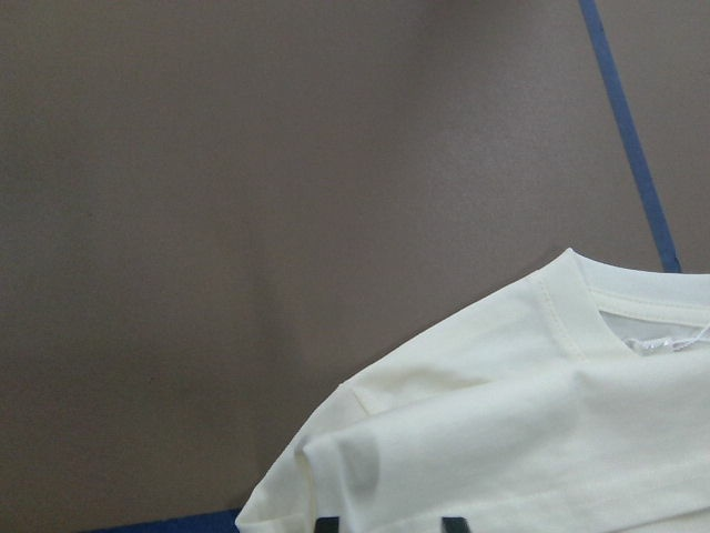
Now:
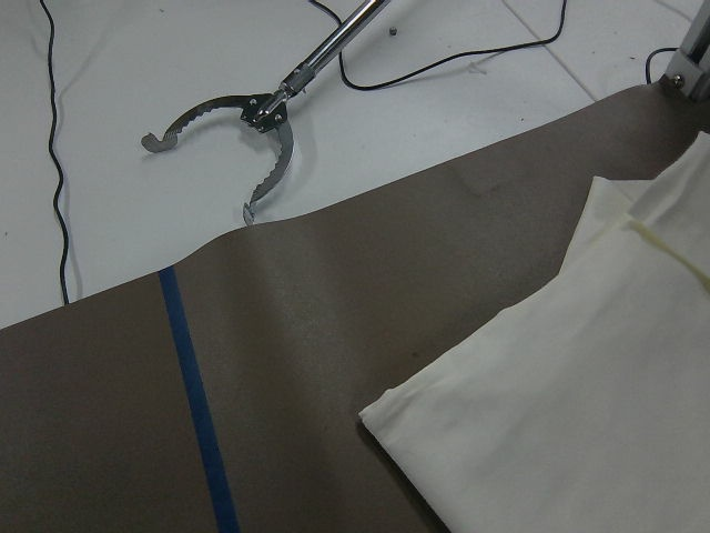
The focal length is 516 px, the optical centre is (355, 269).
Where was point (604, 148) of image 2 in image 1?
out of view
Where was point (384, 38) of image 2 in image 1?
out of view
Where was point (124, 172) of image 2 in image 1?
out of view
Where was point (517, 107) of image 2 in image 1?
out of view
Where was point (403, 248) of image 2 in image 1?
out of view
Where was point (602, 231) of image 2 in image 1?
out of view
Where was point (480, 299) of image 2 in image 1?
out of view
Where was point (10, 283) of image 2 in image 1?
out of view
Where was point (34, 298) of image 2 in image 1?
out of view
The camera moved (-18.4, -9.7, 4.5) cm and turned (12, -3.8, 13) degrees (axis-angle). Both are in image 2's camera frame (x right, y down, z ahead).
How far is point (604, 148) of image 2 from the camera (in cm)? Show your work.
Match in image 1: out of view, so can't triangulate
Depth by eye ≈ 34.3 cm
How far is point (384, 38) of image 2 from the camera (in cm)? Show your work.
Match in image 1: out of view, so can't triangulate
Depth by eye ≈ 57.5 cm
